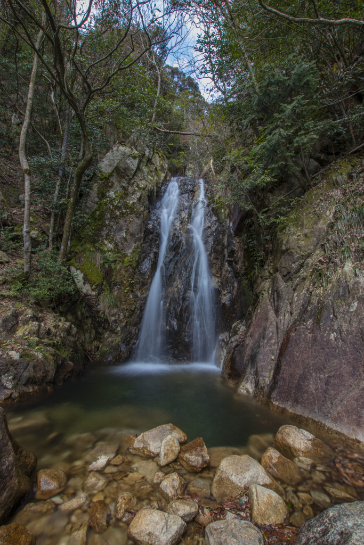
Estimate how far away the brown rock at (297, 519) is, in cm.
239.1
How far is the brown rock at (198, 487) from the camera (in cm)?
282.6
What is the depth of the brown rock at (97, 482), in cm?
286.1
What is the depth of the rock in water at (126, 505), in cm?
259.6
